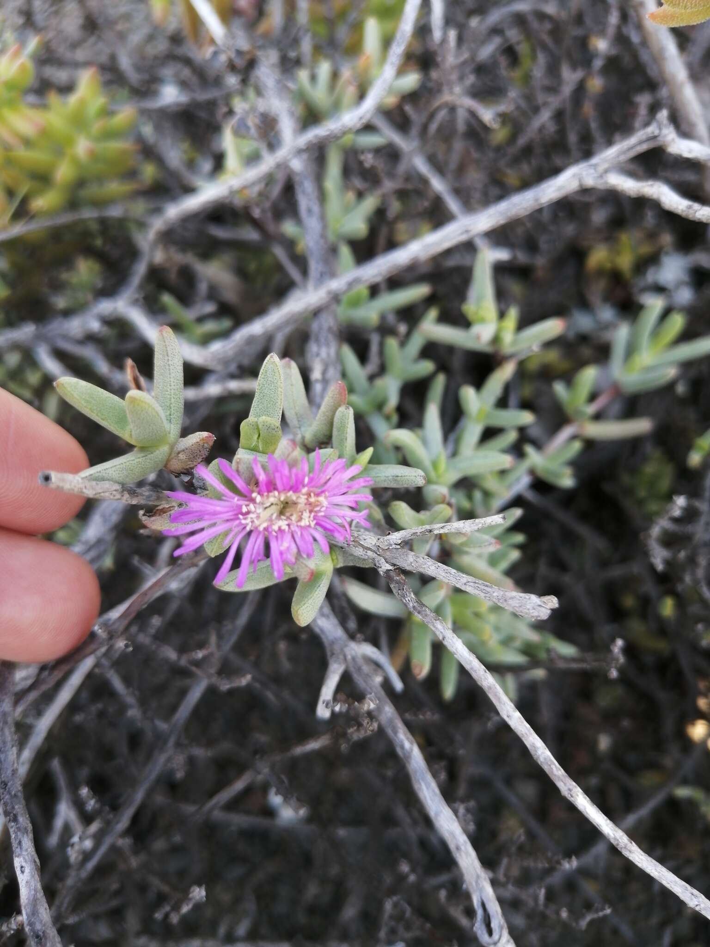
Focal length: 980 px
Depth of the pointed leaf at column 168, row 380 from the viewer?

I'd estimate 15.3 centimetres.

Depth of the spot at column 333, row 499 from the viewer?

I'd estimate 14.6 centimetres.

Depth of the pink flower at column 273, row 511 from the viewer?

I'd estimate 14.6 centimetres.

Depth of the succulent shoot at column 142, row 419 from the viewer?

I'd estimate 14.6 centimetres.

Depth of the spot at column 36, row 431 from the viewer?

I'd estimate 18.4 centimetres.

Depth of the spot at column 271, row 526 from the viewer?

I'd estimate 14.7 centimetres.

